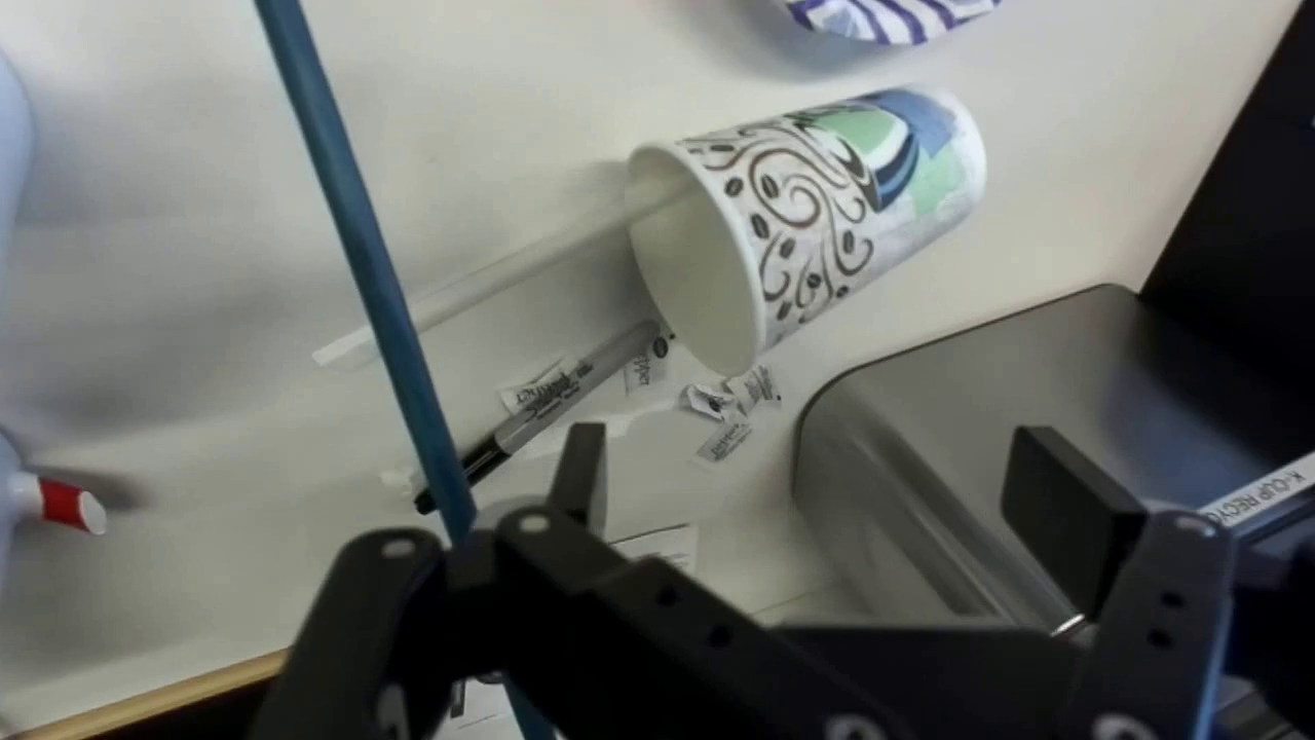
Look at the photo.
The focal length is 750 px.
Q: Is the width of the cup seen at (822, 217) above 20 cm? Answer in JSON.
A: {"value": false}
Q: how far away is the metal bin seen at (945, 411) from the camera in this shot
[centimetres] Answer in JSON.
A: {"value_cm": 38.0}
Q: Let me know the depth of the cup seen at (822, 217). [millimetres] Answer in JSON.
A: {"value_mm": 235}
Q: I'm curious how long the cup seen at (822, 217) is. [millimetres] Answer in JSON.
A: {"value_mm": 130}
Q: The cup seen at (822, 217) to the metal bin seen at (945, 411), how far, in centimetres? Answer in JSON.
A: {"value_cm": 18.5}
